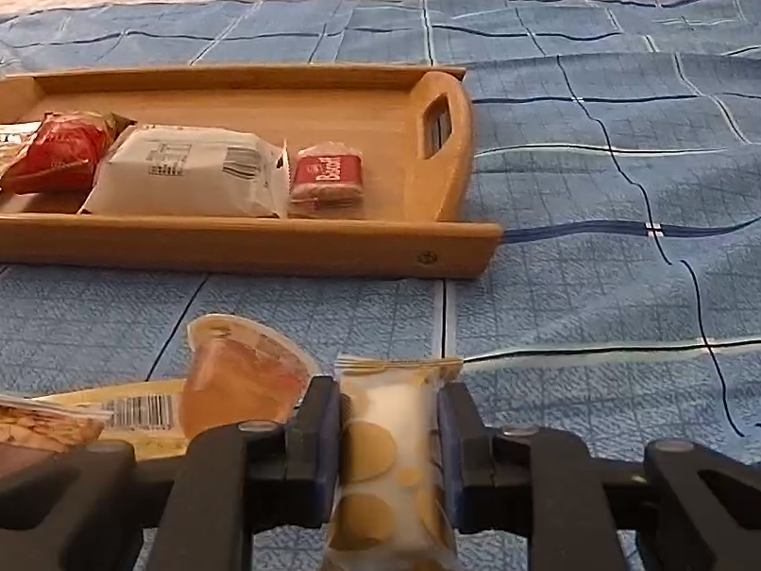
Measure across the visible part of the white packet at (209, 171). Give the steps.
Actual size ≈ 9.4 cm
Edges: (99, 170), (286, 172)
Size in pixels = √((286 - 99)² + (172 - 170)²) = 187 px
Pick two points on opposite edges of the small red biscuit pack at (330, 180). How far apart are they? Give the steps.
Actual size ≈ 3.8 cm
Edges: (289, 180), (363, 180)
Size in pixels = 363 - 289 = 74 px
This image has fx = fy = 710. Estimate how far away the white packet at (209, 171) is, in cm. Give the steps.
Distance = focal length · actual size / size in pixels = 710 · 9.4 / 187 = 35.7 cm
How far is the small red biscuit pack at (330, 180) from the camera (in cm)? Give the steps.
Distance = focal length · actual size / size in pixels = 710 · 3.8 / 74 = 36.5 cm
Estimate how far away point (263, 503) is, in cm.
9.1
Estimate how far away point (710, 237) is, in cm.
33.6
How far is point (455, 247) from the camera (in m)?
0.300
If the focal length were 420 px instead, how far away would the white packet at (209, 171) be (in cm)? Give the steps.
Distance = focal length · actual size / size in pixels = 420 · 9.4 / 187 = 21.1 cm
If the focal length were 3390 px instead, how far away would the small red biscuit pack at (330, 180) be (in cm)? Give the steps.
Distance = focal length · actual size / size in pixels = 3390 · 3.8 / 74 = 174.1 cm
